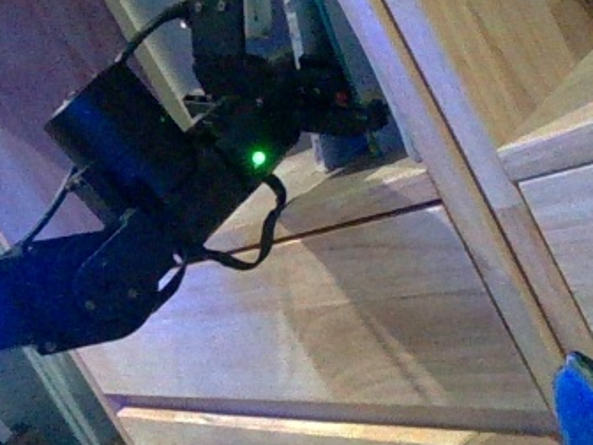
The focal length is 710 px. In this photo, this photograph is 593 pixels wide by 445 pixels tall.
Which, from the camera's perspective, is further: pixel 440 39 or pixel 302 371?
pixel 302 371

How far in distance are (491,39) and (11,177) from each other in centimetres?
56.8

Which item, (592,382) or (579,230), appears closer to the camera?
(592,382)

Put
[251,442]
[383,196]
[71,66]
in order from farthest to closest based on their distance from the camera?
[71,66], [251,442], [383,196]

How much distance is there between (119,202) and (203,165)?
52mm

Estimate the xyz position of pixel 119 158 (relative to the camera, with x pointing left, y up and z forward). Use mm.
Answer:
(95, 34, 366)

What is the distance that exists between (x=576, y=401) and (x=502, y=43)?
302mm

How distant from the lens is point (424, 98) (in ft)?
1.154

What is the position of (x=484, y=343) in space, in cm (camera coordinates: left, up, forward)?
(-10.7, -7.0, 42.1)

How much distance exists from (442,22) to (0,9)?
2.022ft

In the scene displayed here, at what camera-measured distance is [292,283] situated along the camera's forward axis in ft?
1.655

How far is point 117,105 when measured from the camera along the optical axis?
0.365 m

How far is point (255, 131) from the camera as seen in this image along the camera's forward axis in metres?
0.415

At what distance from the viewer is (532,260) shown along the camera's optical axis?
0.371 meters

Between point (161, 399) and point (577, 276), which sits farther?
point (161, 399)

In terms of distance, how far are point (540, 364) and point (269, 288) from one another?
201 mm

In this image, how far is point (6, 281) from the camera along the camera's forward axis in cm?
33.1

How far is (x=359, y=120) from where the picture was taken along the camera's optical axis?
439 millimetres

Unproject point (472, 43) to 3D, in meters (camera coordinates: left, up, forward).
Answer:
(-0.084, 0.087, 0.354)

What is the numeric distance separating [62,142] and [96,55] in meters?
0.523

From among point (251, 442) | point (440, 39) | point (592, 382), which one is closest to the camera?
point (592, 382)

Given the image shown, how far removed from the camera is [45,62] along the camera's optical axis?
31.62 inches

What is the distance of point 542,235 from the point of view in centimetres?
36.1
